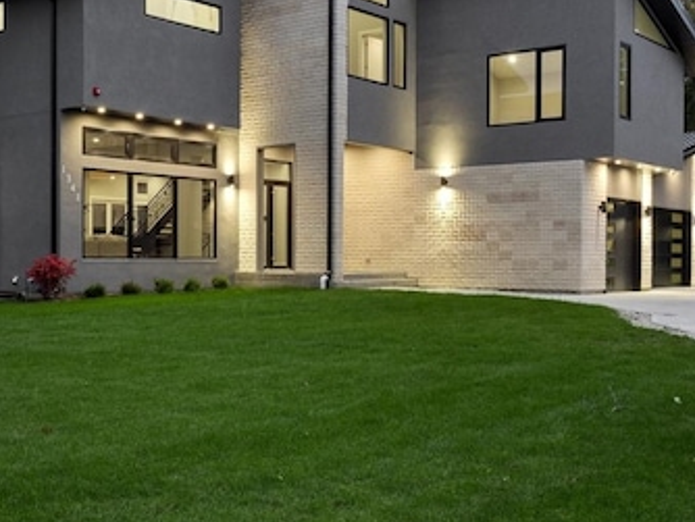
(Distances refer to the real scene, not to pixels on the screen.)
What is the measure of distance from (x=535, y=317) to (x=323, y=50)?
363 inches

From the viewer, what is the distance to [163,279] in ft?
62.0

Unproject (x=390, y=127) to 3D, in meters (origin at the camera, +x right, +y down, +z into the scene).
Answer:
(0.89, -2.83, 20.94)

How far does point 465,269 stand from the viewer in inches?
834

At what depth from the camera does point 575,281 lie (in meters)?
20.0

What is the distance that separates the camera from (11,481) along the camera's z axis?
454 cm

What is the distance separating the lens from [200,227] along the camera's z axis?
1994 cm

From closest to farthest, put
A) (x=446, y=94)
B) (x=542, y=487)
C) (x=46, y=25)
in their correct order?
(x=542, y=487) < (x=46, y=25) < (x=446, y=94)

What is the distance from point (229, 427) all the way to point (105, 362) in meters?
3.09

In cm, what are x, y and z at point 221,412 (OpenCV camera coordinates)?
(-83, 100, 628)

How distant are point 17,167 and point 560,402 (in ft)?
45.6

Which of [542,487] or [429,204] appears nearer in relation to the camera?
[542,487]

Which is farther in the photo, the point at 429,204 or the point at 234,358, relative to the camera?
the point at 429,204

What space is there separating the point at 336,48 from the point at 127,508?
16.0m

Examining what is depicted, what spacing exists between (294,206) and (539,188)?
5.09 m

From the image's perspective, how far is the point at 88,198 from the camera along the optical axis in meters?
17.9

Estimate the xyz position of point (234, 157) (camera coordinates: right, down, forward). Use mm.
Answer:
(-2390, -2175, 20404)

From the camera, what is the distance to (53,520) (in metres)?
3.99

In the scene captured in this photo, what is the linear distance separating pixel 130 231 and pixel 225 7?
16.4 ft

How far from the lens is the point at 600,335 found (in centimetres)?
1039

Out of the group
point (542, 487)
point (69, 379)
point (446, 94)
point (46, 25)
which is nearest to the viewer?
point (542, 487)

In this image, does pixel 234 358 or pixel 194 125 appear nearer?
pixel 234 358

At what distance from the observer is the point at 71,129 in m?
17.5
